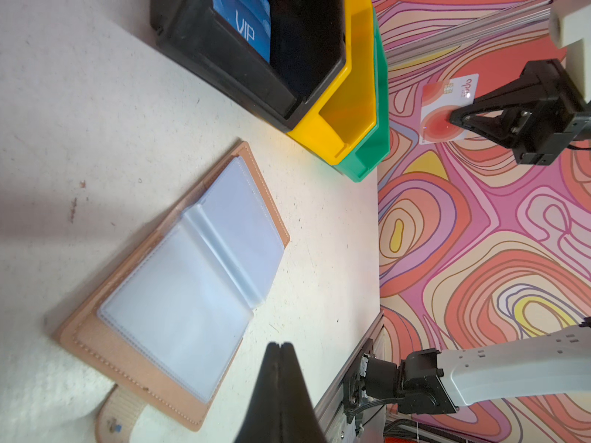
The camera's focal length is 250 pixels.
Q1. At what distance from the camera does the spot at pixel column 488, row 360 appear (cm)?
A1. 38.5 centimetres.

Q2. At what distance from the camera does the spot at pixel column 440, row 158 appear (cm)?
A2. 72.8 centimetres.

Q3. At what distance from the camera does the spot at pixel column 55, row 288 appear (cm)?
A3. 9.4 centimetres.

